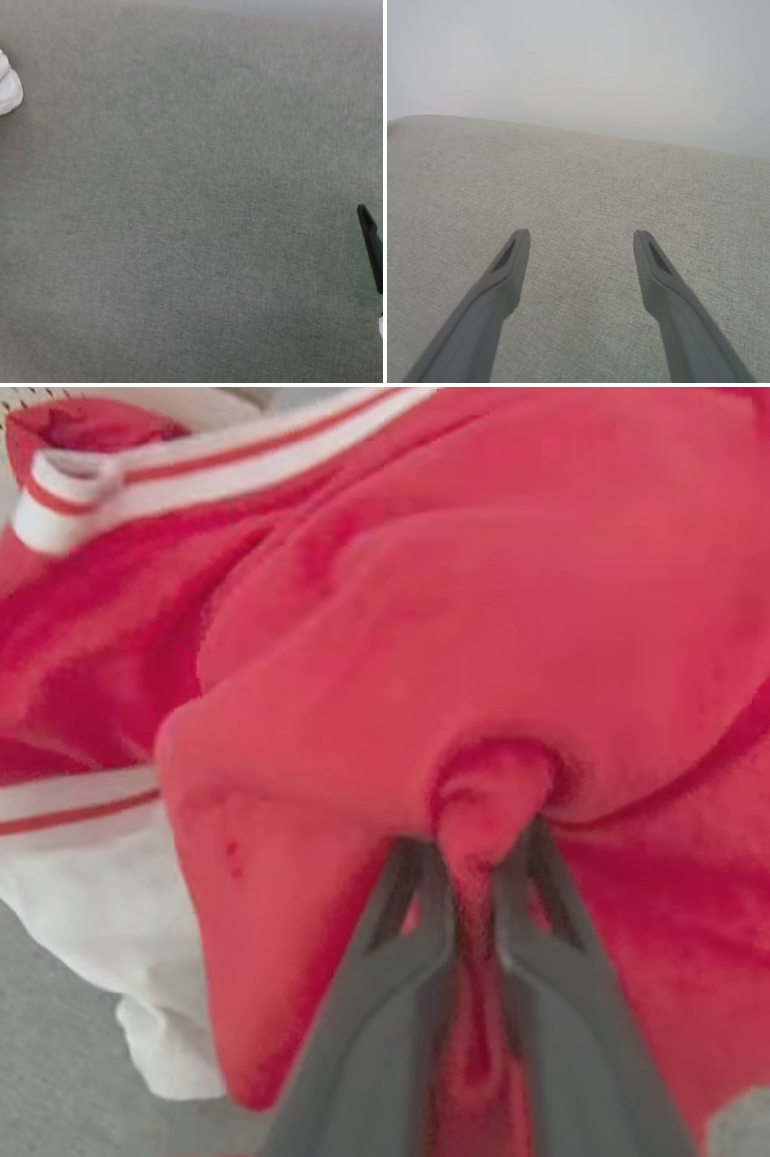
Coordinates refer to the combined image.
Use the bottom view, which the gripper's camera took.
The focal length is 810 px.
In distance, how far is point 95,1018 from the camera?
0.718 ft

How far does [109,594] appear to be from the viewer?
0.620 feet

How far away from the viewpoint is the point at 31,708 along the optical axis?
0.634 feet

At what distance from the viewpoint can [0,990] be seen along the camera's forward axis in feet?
0.73

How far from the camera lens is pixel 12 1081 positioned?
0.723 feet

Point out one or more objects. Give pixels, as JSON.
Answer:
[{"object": "garment", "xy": [586, 621]}]

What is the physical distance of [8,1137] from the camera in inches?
8.60
